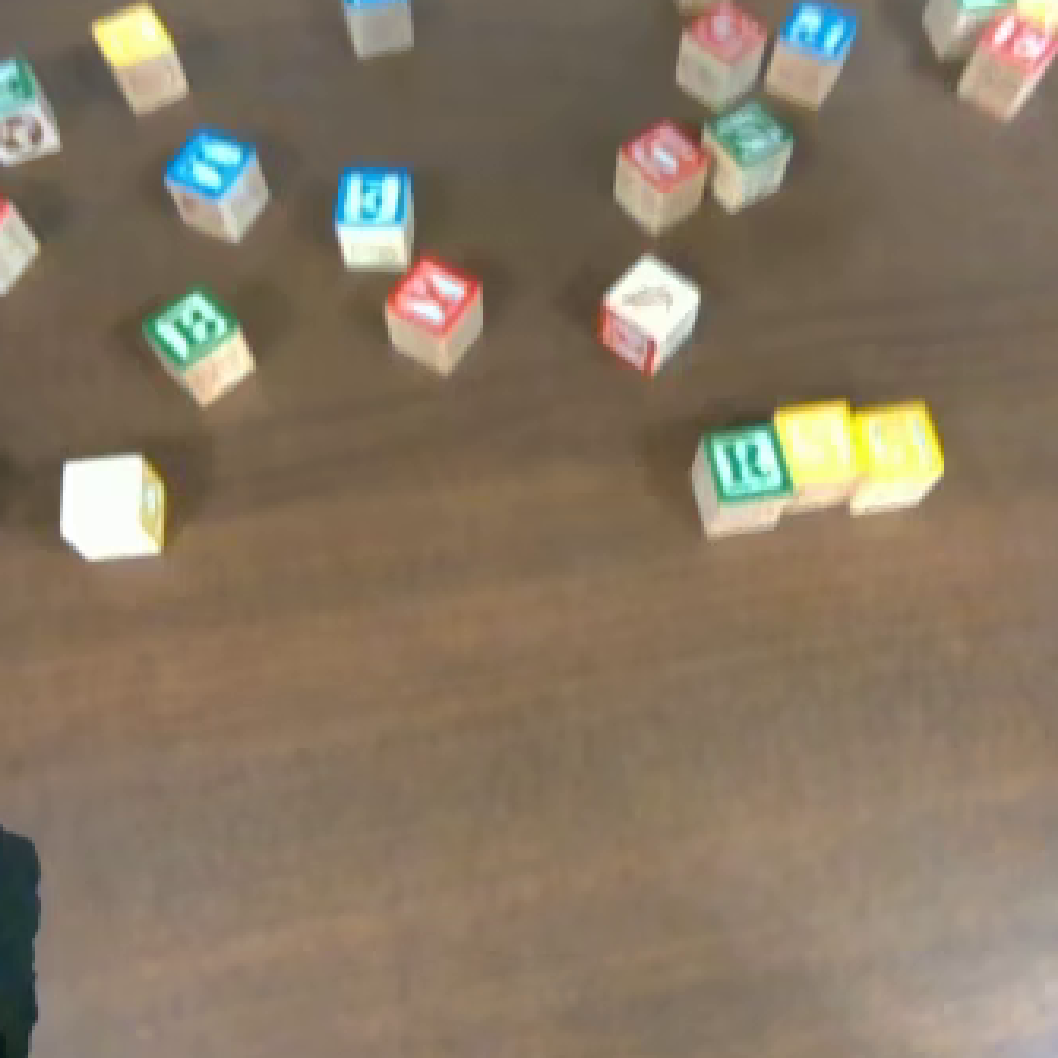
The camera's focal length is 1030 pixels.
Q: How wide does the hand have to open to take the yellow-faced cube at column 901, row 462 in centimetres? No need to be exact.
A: I'd put it at 3 cm.
